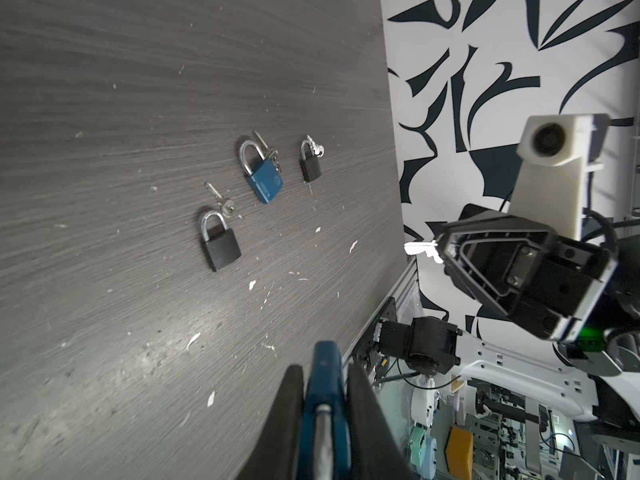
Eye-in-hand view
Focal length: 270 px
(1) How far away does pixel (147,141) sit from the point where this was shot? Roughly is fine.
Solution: 21 centimetres
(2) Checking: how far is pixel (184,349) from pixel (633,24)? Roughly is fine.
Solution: 82 centimetres
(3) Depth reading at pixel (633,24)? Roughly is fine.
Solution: 45 centimetres
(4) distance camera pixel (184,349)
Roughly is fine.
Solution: 24 centimetres
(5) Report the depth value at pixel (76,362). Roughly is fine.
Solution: 18 centimetres
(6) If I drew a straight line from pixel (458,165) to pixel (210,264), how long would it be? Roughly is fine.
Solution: 64 centimetres
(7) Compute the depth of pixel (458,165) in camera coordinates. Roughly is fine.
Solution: 66 centimetres
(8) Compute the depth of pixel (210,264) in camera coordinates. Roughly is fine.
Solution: 26 centimetres
